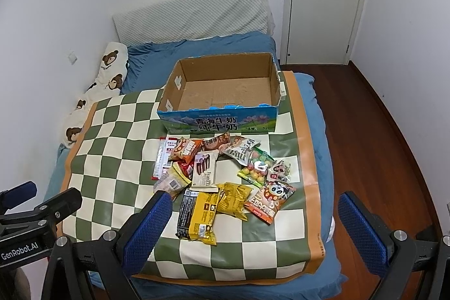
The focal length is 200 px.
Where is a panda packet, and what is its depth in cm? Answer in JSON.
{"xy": [268, 200], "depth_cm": 45.1}
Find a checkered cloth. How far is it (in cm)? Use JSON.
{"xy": [109, 165], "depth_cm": 50.3}
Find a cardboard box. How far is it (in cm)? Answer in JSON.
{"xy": [230, 92], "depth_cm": 67.2}
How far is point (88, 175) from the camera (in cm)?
47.5
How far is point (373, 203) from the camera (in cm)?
118.4
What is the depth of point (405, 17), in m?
1.11
